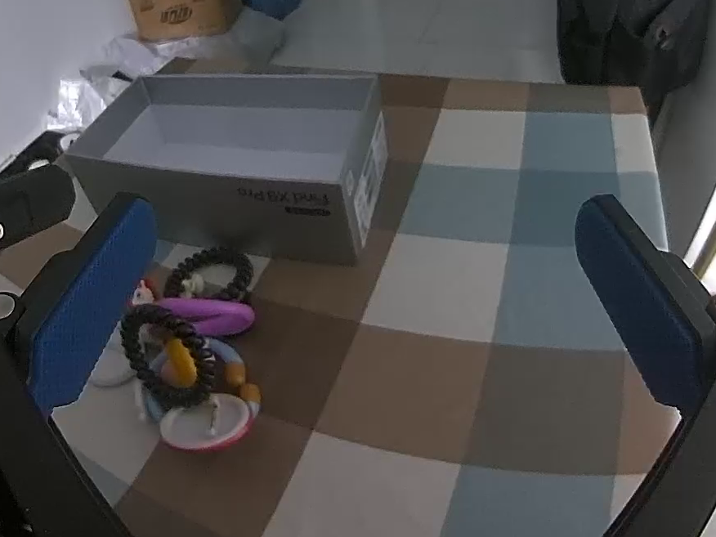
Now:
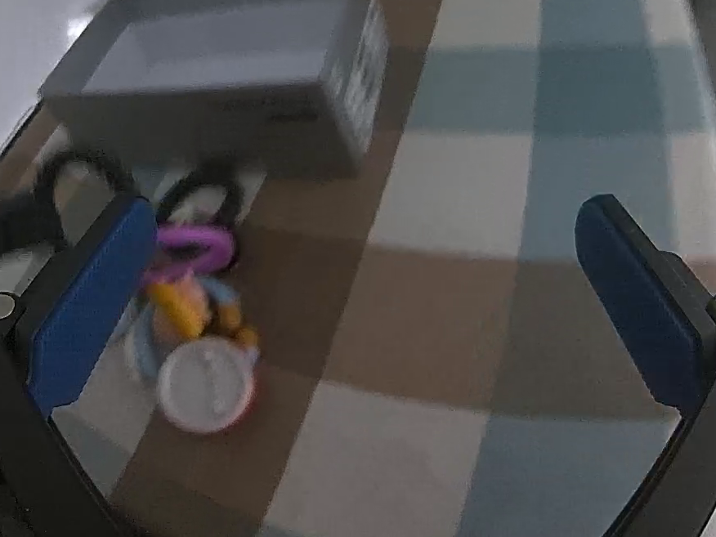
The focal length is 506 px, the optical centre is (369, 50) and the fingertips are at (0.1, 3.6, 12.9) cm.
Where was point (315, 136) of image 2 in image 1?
[322, 229]
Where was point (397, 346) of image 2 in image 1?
[384, 408]
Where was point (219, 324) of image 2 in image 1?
[224, 380]
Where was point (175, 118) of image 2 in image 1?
[191, 197]
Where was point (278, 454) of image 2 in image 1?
[272, 494]
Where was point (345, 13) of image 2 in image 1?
[360, 126]
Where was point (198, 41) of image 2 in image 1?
[213, 130]
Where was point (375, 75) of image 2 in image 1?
[375, 181]
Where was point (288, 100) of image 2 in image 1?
[306, 196]
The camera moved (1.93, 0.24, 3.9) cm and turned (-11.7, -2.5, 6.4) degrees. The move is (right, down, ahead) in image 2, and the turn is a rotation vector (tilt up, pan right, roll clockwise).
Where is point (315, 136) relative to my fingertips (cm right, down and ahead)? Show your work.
In image 1: (322, 229)
Lens distortion: small
Corrected for the turn = (322, 229) rotated by (11.7, 2.5, -6.4) degrees = (360, 122)
Parallax in x = 360 - 315 = 45 px
Pixels from centre = 360 - 369 = -9 px
Depth = (focal length * move right - pixels from centre * move ahead) / parallax = (506 * 1.93 - (-9) * 3.9) / 45 = (976.58 - (-35.1)) / 45 = 1011.68 / 45 = 22.5 cm
Right of the camera = (x - centre x) * depth / focal length = (315 - 369) * 22.5 / 506 = -2.4 cm
Down from the camera = (y - centre y) * depth / focal length = (136 - 50) * 22.5 / 506 = 3.8 cm
Offset = (right, down, depth) - fingertips = (-2.4, 3.8, 22.5) - (0.1, 3.6, 12.9) = (-2.5, 0.2, 9.6) cm
Would the fingertips close on that exact spot? no
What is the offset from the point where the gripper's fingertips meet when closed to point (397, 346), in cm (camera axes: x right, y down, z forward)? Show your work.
In image 1: (384, 408)
Lens distortion: too large to triangulate
Depth: about 16.6 cm
Right of the camera: about 1.1 cm
Down from the camera: about 11.1 cm
Offset = (right, down, depth) - fingertips = (1.1, 11.1, 16.6) - (0.1, 3.6, 12.9) = (1.0, 7.5, 3.7) cm
Would the fingertips close on that exact spot? no
